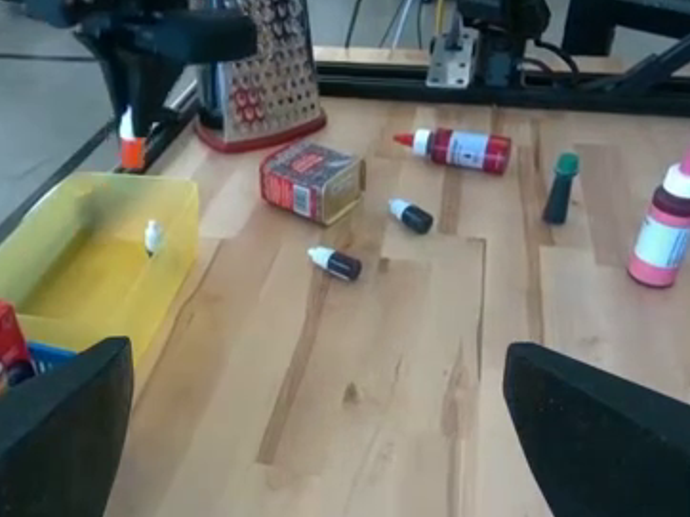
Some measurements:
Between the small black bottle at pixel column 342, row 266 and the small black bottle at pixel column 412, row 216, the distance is 7 cm.
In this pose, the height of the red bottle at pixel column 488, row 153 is 2 cm.
